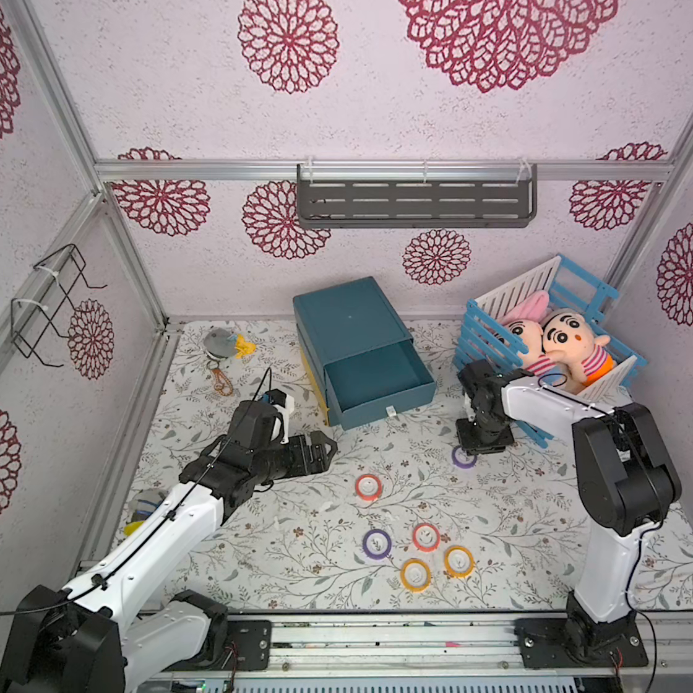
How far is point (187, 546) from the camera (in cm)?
53.2
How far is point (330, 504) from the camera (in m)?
0.916
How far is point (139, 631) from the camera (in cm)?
53.6
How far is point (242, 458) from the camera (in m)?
0.640
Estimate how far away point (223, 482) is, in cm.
58.5
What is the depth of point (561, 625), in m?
0.774
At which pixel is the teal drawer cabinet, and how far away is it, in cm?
(362, 359), 86.4 cm
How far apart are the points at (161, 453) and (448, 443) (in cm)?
61.7
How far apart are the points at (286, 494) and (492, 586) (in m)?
0.422
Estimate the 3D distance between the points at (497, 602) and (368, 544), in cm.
24.3
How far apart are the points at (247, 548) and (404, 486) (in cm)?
32.5
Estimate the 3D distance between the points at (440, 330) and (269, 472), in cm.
68.4
